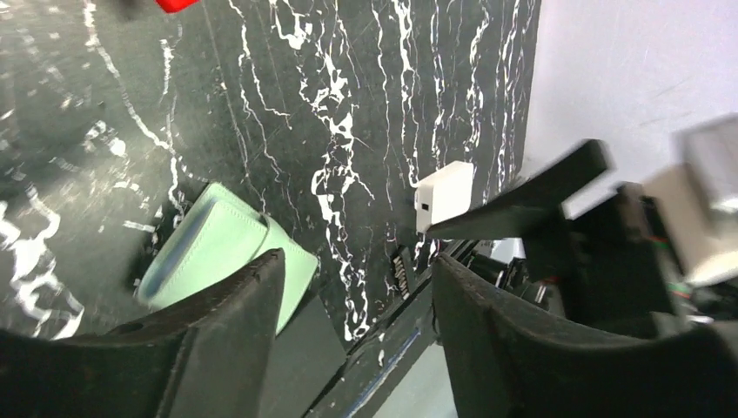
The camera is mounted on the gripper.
Q1. What's farther from the viewpoint: the spot at <153, 75> or the spot at <584, 261>? Reply in plain English.
A1. Of the spot at <153, 75> and the spot at <584, 261>, the one sitting further away is the spot at <584, 261>.

Q2. Tell me how far it is between the spot at <600, 33> and the spot at <153, 75>. Reply in plain English.
A2. The straight-line distance between the spot at <600, 33> and the spot at <153, 75> is 0.665m.

Q3. Find the depth of the spot at <83, 296>. Reply in plain English.
A3. Along the camera's viewing axis, the spot at <83, 296> is 0.194m out.

Q4. I'm trying to tell which is farther from the camera, the spot at <94, 87> or the spot at <600, 33>. Reply in plain English.
A4. When the spot at <94, 87> and the spot at <600, 33> are compared by camera distance, the farther is the spot at <600, 33>.

Q5. Is the spot at <135, 169> less than 0.4m from the camera?
A5. Yep

Q6. The spot at <578, 182> — depth? Reply in plain English.
A6. The spot at <578, 182> lies at roughly 0.218m from the camera.

Q7. How far does the spot at <578, 182> sit from the spot at <83, 296>? Reply in plain English.
A7. The distance separating the spot at <83, 296> and the spot at <578, 182> is roughly 0.280m.

